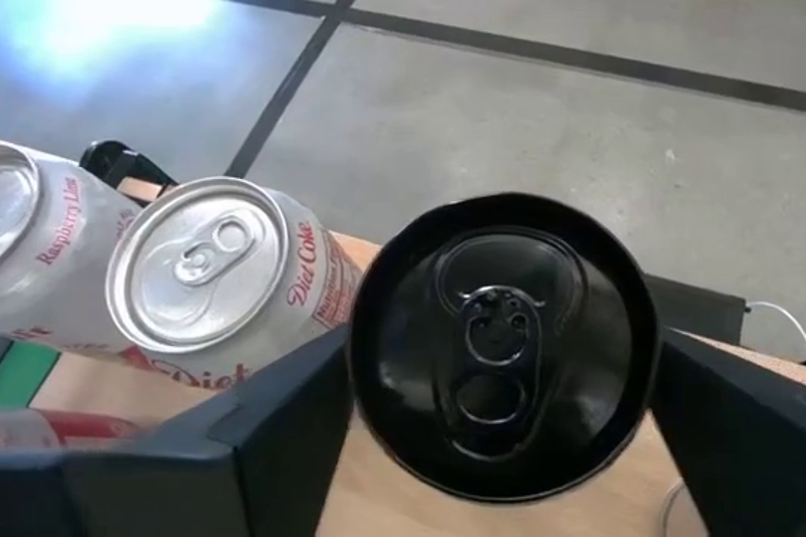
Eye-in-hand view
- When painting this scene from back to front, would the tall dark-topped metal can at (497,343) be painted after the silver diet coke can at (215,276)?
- Yes.
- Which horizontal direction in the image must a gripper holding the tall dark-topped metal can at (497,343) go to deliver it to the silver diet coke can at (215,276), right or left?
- Left.
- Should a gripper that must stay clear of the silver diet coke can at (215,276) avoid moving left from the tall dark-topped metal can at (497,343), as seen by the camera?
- Yes.
